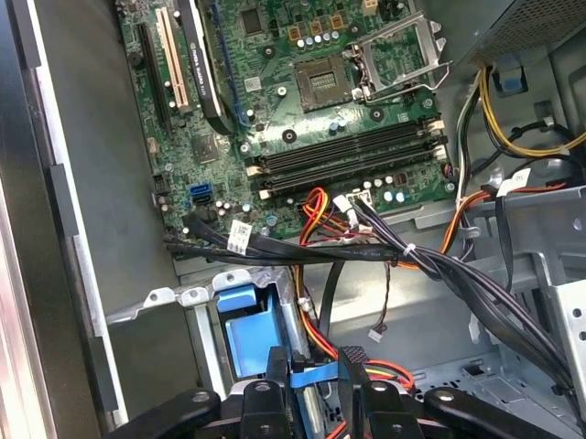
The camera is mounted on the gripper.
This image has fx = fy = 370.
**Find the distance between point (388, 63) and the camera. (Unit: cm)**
I'd say 29.9 cm.

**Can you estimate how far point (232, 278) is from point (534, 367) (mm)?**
The distance is about 233 mm.

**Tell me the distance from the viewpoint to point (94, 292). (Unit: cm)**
It's about 15.4 cm away.

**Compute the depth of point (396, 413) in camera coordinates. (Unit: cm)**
Depth: 9.3 cm.

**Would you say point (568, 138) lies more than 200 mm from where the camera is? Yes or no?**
Yes.

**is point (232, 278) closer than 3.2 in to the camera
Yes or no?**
No.

